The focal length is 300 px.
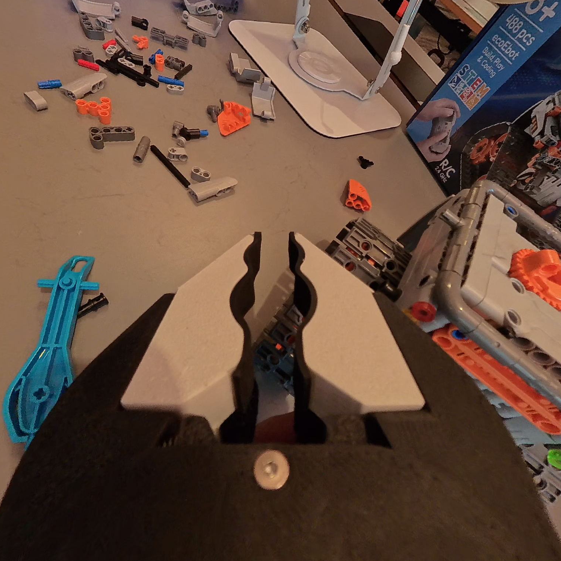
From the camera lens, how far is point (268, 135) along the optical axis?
29.2 cm

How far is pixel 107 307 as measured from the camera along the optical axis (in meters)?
0.17

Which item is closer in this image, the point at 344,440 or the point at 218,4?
the point at 344,440

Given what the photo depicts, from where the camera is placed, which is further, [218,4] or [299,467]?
[218,4]

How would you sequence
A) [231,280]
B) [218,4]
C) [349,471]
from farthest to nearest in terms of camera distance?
[218,4] → [231,280] → [349,471]

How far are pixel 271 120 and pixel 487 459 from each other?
0.33 m

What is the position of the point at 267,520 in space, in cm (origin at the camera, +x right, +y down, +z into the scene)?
(-0.2, 3.5, 4.6)

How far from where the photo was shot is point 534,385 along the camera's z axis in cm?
10.1

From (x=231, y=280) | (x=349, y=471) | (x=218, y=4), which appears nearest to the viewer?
(x=349, y=471)

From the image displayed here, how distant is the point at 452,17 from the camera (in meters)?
1.57

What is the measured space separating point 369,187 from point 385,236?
16.5 cm

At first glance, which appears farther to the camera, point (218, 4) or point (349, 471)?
point (218, 4)

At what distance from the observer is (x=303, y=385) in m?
0.07

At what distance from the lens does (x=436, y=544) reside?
0.04 m

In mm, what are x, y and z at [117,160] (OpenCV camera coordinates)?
(-125, -92, 219)

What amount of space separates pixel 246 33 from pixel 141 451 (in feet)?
1.54

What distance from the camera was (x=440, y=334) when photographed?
114 millimetres

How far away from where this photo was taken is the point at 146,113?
250 millimetres

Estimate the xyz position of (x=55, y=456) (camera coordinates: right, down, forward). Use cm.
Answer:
(-4.1, 3.2, 5.5)

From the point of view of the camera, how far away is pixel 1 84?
213 millimetres

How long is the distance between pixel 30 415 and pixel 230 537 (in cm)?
14.1

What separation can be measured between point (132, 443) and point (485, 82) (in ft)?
1.35

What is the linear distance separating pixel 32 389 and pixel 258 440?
11.3cm
